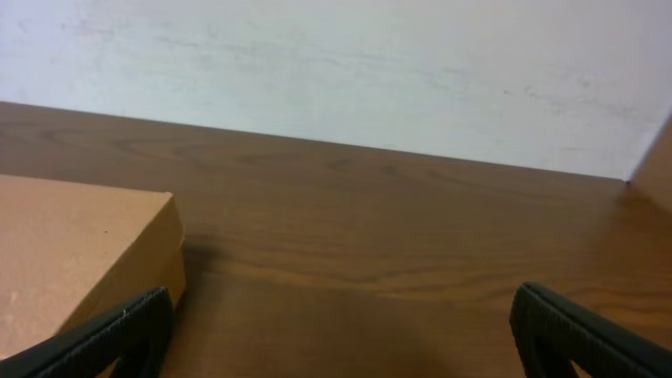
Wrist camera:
### How far away does the spot at pixel (x=624, y=341) sit from the point where this was shot?
Options: 13.2 centimeters | 6.1 centimeters
6.1 centimeters

### How long would a straight line from the spot at pixel (x=36, y=275) to the spot at pixel (x=336, y=209) be?
Options: 66.5 centimeters | 31.0 centimeters
31.0 centimeters

### Report the depth value at the spot at pixel (x=183, y=308).
Options: 7.4 centimeters | 28.5 centimeters | 18.2 centimeters | 11.6 centimeters
28.5 centimeters

### So how far away from us is the spot at pixel (x=582, y=23) in this picture?
Options: 29.7 centimeters | 51.7 centimeters
51.7 centimeters

### Of the two, the spot at pixel (x=36, y=275) and the spot at pixel (x=378, y=263), which one is farther back?
Options: the spot at pixel (x=36, y=275) | the spot at pixel (x=378, y=263)
the spot at pixel (x=378, y=263)

### Please verify whether the lens is less than 100 centimeters from the spot at pixel (x=336, y=209).
Options: Yes | No
Yes

